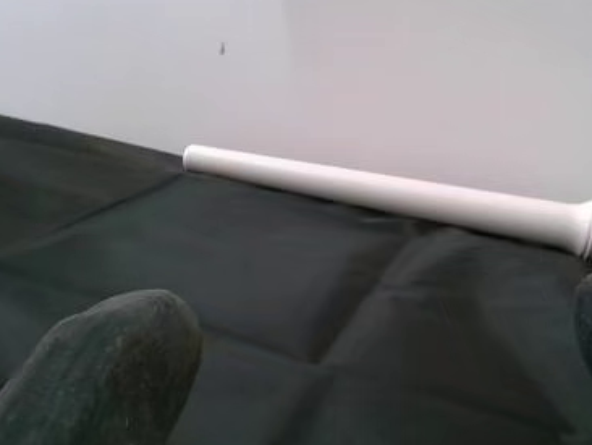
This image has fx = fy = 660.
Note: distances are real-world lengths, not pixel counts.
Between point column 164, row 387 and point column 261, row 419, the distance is 159 millimeters.
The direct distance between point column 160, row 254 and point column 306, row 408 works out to 183 millimeters.
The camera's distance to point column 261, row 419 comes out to 239 millimeters.
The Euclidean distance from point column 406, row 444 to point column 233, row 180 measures 364 millimeters.
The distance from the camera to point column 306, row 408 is 252 millimeters.
